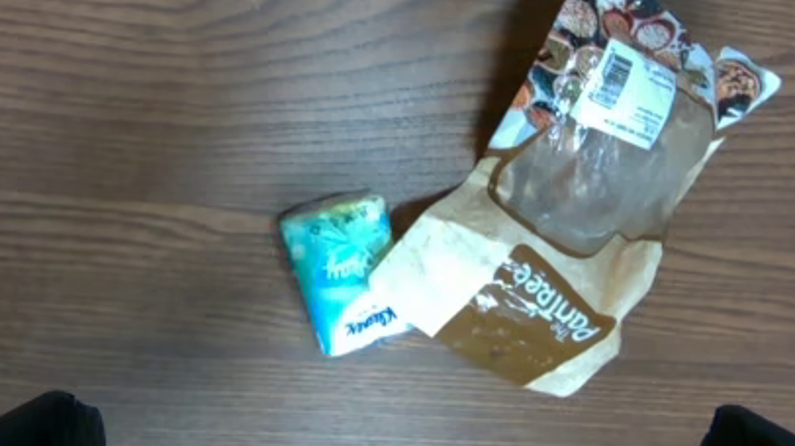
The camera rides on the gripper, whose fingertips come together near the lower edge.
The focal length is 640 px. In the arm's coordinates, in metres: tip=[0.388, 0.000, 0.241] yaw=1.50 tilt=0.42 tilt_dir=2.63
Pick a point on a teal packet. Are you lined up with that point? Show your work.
Teal packet: at (335, 231)
Spot straight below the gripper: (310, 244)
Gap right in the picture ≈ 0.013 m
Gap up in the picture ≈ 0.006 m
Picture right, in the arm's axes = (cos(yaw), sin(yaw)) = (cos(1.50), sin(1.50)) = (0.071, 0.997)
Picture up, in the arm's axes = (-sin(yaw), cos(yaw)) = (-0.997, 0.071)
Move = gap right · picture right + gap up · picture up = 0.013 · (0.071, 0.997) + 0.006 · (-0.997, 0.071) = (-0.005, 0.013) m
Goal = tip + move = (0.388, 0.000) + (-0.005, 0.013) = (0.383, 0.013) m
Distance to move = √((-0.005)² + 0.013²) = 0.014 m
Lined up (within 0.02 m)? 0.014 < 0.02, so yes
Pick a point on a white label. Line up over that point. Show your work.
White label: at (621, 106)
Spot straight below the gripper: (310, 244)
Gap right in the picture ≈ 0.142 m
Gap up in the picture ≈ 0.067 m
Picture right, in the arm's axes = (cos(yaw), sin(yaw)) = (cos(1.50), sin(1.50)) = (0.071, 0.997)
Picture up, in the arm's axes = (-sin(yaw), cos(yaw)) = (-0.997, 0.071)
Move = gap right · picture right + gap up · picture up = 0.142 · (0.071, 0.997) + 0.067 · (-0.997, 0.071) = (-0.057, 0.146) m
Goal = tip + move = (0.388, 0.000) + (-0.057, 0.146) = (0.331, 0.146) m
Distance to move = √((-0.057)² + 0.146²) = 0.157 m
Already lined up (within 0.02 m)? 0.157 ≥ 0.02, so no
